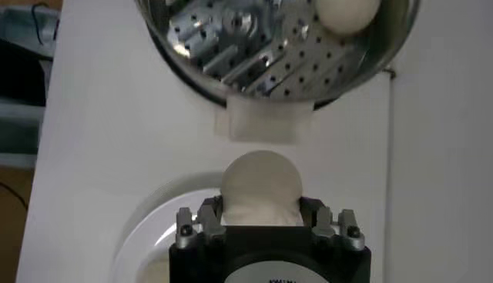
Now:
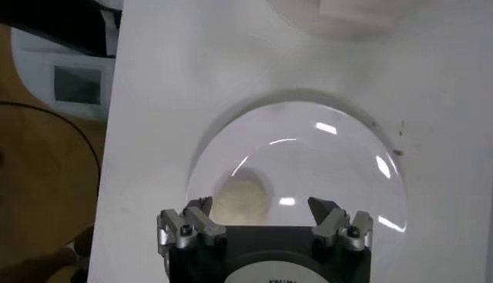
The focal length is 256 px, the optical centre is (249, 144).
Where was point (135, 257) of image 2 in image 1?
out of view
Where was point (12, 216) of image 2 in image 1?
out of view
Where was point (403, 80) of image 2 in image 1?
[309, 160]
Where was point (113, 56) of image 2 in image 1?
hidden
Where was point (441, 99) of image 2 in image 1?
[341, 175]
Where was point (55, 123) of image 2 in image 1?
out of view
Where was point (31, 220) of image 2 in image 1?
out of view
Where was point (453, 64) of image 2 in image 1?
[349, 144]
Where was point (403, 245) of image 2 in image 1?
out of view
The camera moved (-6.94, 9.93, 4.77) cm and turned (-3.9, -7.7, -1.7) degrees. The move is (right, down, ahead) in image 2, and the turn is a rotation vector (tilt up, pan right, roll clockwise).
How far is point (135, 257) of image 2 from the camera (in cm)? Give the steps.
In image 1: out of view, so can't triangulate
Estimated depth ≈ 37.5 cm
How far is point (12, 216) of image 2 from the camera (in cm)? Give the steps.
In image 1: out of view, so can't triangulate
Estimated depth ≈ 111.0 cm
